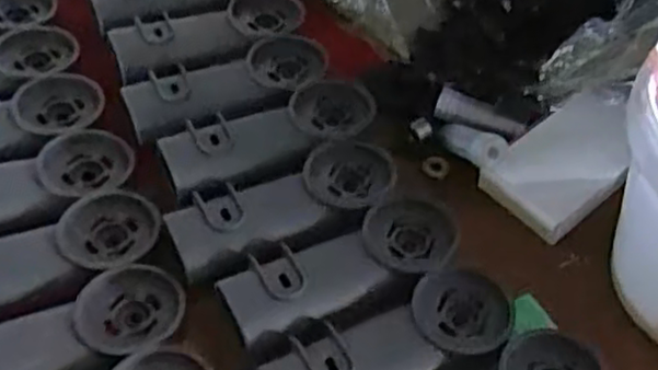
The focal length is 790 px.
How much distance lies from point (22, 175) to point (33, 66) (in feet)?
0.394

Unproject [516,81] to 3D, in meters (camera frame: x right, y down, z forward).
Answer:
(0.155, -0.085, 0.638)

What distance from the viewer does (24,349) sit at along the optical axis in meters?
0.499

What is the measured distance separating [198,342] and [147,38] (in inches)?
10.55

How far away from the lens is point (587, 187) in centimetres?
54.8

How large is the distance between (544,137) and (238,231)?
23.8cm

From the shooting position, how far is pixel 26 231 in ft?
1.850

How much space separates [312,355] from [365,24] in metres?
0.329

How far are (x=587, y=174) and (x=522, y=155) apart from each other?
0.052 metres

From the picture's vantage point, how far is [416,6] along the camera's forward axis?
701 millimetres

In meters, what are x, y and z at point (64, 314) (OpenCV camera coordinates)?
(-0.162, 0.080, 0.516)

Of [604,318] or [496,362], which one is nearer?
[496,362]

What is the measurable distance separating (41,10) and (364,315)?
1.357ft

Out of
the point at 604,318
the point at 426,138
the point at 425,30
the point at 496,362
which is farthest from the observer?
the point at 425,30

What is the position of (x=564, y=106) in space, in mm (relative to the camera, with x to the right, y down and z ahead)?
(181, -60, 591)

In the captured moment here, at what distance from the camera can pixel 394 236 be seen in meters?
0.538

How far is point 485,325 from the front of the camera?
497mm

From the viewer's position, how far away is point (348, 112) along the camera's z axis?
1.999 feet

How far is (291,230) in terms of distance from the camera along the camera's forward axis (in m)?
0.546

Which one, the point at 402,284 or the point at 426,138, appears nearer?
the point at 402,284

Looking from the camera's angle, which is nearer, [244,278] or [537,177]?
[244,278]

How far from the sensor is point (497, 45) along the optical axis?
685 mm

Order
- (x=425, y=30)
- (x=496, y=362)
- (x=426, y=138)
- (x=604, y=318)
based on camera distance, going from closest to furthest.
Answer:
(x=496, y=362) < (x=604, y=318) < (x=426, y=138) < (x=425, y=30)
